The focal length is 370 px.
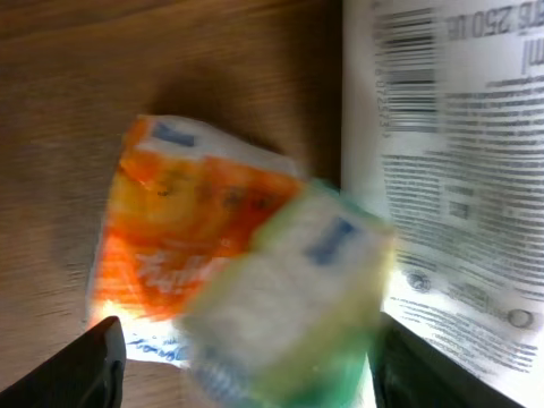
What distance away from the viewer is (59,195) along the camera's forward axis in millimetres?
120

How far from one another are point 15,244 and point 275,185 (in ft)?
0.33

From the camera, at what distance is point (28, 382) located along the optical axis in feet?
0.20

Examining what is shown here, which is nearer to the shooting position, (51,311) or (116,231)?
(116,231)

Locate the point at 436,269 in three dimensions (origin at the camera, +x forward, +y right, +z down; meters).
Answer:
(0.095, 0.042, 0.017)

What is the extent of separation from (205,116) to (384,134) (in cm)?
5.5

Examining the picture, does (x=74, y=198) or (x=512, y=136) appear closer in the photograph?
(x=512, y=136)

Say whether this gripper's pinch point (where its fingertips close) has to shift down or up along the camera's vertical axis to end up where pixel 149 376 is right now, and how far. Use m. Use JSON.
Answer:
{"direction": "down", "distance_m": 0.039}

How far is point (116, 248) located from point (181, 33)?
0.06 m

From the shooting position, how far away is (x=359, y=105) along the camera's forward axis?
0.293 feet

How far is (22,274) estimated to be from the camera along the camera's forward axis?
130mm

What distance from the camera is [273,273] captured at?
8.4 cm

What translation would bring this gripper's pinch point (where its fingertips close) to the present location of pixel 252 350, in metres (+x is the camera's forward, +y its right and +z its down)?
(-0.019, 0.003, -0.004)

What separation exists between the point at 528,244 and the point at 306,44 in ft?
0.25

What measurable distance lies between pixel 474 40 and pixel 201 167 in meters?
0.06

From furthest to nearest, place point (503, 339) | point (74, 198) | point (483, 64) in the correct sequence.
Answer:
1. point (74, 198)
2. point (503, 339)
3. point (483, 64)

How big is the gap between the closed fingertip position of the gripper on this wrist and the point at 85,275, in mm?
73

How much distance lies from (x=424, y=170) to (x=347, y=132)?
0.071 ft

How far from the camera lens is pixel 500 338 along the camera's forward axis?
95 mm

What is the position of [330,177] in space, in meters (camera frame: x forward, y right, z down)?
(0.123, 0.019, -0.009)

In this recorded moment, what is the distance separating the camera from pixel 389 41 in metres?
0.08

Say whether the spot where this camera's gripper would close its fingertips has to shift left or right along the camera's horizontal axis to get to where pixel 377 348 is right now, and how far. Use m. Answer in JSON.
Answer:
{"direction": "right", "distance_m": 0.031}

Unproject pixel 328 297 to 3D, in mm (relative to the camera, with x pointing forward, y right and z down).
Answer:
(81, 12, 20)

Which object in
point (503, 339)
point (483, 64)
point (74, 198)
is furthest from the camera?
point (74, 198)

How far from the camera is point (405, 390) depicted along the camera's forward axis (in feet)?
0.23

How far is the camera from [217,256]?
0.09 metres

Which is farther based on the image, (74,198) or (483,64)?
(74,198)
